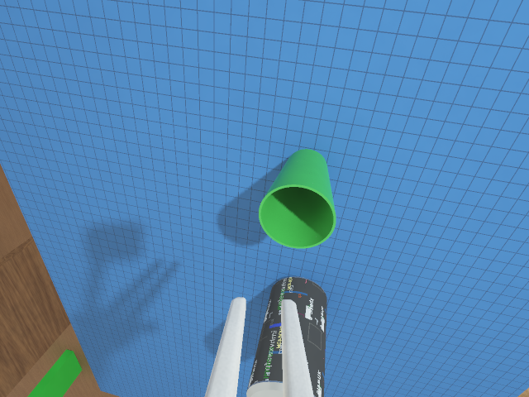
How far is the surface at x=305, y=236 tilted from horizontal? 85 deg
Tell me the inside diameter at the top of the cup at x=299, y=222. 4.8 cm
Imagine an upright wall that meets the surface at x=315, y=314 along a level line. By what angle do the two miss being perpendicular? 90 deg
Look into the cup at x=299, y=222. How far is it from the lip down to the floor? 7.6 cm
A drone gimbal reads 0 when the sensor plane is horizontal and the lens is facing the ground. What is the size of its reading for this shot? 34 deg
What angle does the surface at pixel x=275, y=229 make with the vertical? 5 deg
